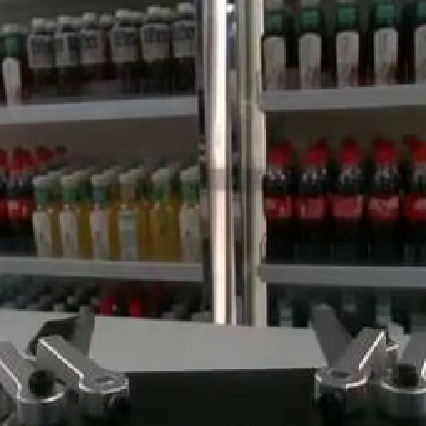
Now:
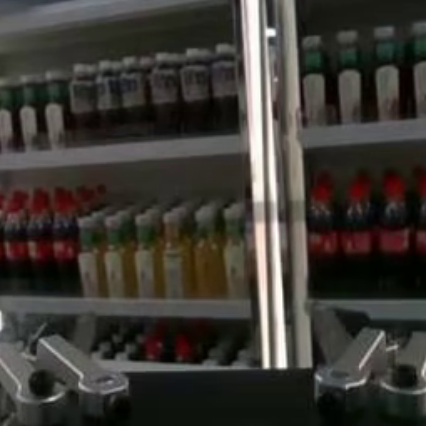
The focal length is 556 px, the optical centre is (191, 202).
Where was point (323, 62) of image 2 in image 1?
[285, 25]
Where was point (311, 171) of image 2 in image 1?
[270, 135]
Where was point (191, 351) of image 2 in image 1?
[144, 313]
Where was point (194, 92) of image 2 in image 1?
[154, 51]
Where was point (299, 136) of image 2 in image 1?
[259, 100]
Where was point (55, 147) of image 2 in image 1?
[12, 104]
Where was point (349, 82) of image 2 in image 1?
[310, 47]
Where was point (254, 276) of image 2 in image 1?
[209, 241]
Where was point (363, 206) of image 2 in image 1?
[318, 172]
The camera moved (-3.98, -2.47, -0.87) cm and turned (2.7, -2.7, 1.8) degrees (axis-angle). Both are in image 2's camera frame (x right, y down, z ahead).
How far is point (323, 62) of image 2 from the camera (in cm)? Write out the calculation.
Match in image 1: (285, 25)
Lens distortion: small
Without the rotation = (285, 25) rotated by (-2.7, 2.7, -1.8) degrees = (305, 49)
Shift in x = 305 − 323 = -18 px
Pixels from centre = 305 − 191 = 114 px
Depth = (focal length × move right − pixels from centre × move ahead) ÷ shift = (556 × (-3.98) − 114 × (-0.87)) ÷ (-18) = (-2212.88 − (-99.18)) ÷ (-18) = -2113.7 ÷ (-18) = 117.4 cm
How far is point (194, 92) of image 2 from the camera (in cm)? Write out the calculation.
Match in image 1: (154, 51)
Lens distortion: small
Without the rotation = (154, 51) rotated by (-2.7, 2.7, -1.8) degrees = (176, 80)
Shift in x = 176 − 194 = -18 px
Pixels from centre = 176 − 191 = -15 px
Depth = (focal length × move right − pixels from centre × move ahead) ÷ shift = (556 × (-3.98) − (-15) × (-0.87)) ÷ (-18) = (-2212.88 − 13.05) ÷ (-18) = -2225.93 ÷ (-18) = 123.7 cm
